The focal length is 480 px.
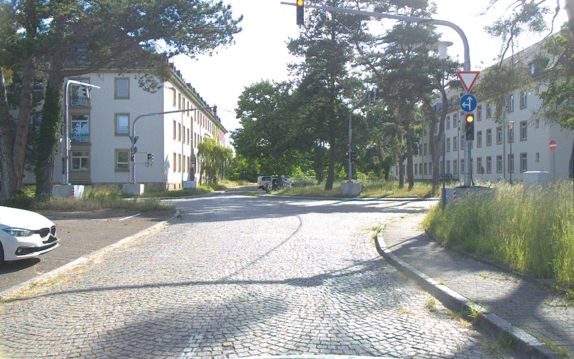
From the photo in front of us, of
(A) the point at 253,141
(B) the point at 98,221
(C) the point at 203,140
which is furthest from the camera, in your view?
(C) the point at 203,140

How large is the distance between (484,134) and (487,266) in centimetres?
6296

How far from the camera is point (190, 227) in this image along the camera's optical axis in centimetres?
1560

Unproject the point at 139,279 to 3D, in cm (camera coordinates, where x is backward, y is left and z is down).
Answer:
(-748, 235, 152)

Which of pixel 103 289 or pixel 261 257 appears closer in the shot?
pixel 103 289

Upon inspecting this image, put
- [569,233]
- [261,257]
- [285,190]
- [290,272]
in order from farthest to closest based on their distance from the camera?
[285,190] > [261,257] > [290,272] > [569,233]

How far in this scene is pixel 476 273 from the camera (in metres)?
7.48

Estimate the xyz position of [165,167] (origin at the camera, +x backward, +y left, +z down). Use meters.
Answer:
(-49.28, 12.88, -0.86)

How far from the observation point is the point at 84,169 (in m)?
48.7

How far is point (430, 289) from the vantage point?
271 inches

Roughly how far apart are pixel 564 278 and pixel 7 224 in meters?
8.65

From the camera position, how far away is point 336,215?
19.9 metres

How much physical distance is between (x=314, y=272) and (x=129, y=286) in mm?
2937

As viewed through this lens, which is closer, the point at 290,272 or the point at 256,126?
the point at 290,272

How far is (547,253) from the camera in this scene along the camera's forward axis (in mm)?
6737

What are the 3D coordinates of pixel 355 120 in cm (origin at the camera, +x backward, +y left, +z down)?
(-4101, -545, -457)

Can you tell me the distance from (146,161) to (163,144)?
226 cm

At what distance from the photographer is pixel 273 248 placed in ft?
34.6

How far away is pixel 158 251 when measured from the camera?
34.1 ft

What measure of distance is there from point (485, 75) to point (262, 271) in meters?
14.9

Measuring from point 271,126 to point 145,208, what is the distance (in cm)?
3509

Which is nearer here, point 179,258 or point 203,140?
point 179,258

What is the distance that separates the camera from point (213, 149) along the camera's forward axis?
68.0 metres
